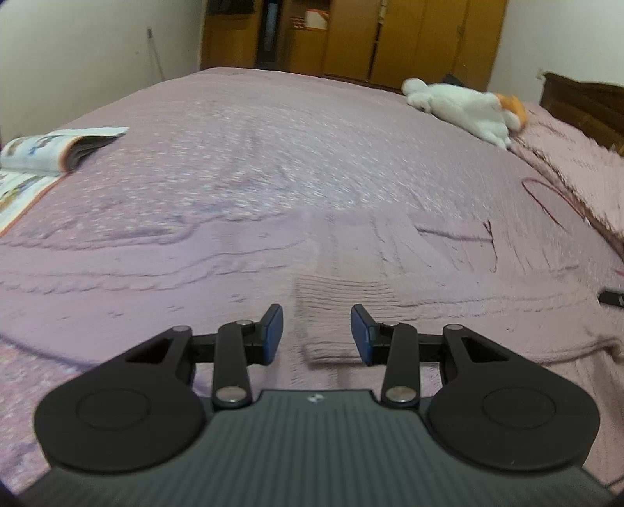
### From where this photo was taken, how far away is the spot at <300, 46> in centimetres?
234.3

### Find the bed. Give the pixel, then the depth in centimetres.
<273, 129>, 51.2 centimetres

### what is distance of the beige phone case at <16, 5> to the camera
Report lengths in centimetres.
No beige phone case visible.

